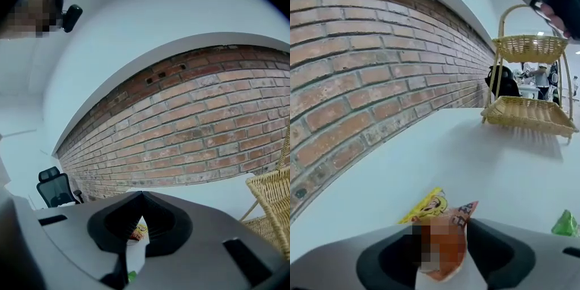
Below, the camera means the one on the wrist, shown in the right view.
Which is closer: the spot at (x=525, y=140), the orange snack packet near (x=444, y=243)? It looks like the orange snack packet near (x=444, y=243) is nearer.
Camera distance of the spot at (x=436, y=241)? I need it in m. 0.076 m, roughly.
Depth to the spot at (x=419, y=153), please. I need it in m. I'd estimate 0.275 m.
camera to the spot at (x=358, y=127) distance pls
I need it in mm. 311 mm or so.
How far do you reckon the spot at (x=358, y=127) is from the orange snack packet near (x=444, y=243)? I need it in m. Approximately 0.357 m.
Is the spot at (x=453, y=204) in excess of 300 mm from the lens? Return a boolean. False
